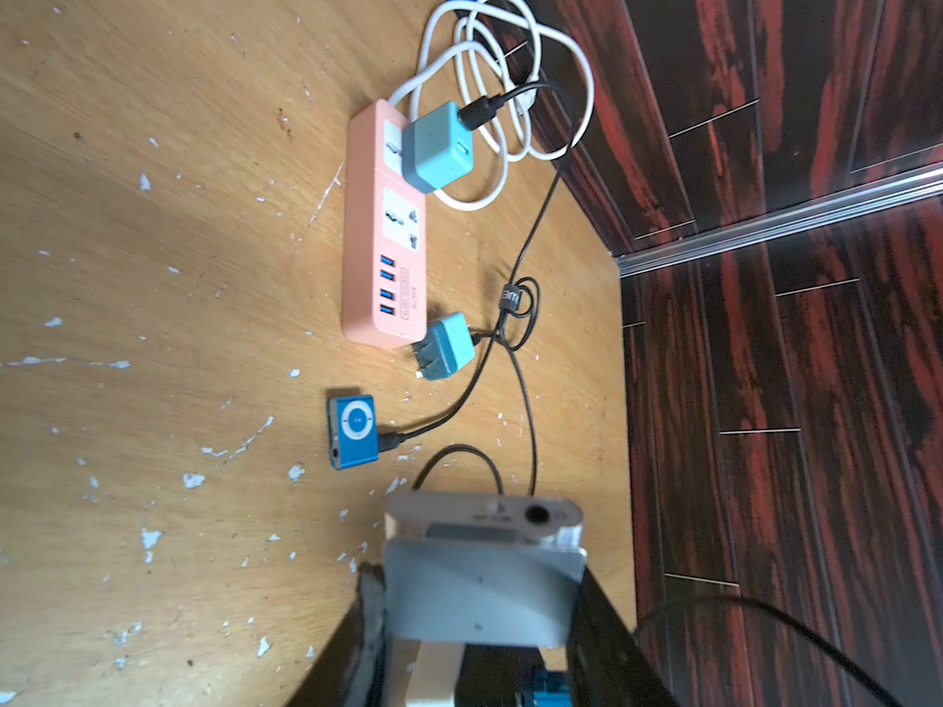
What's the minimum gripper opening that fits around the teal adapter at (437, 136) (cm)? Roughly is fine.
5

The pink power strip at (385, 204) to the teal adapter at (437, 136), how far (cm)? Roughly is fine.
6

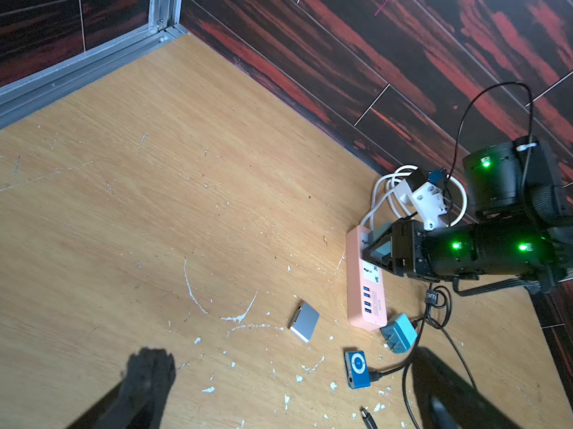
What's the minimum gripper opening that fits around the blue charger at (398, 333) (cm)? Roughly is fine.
5

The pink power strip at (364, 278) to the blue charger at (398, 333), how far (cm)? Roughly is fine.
9

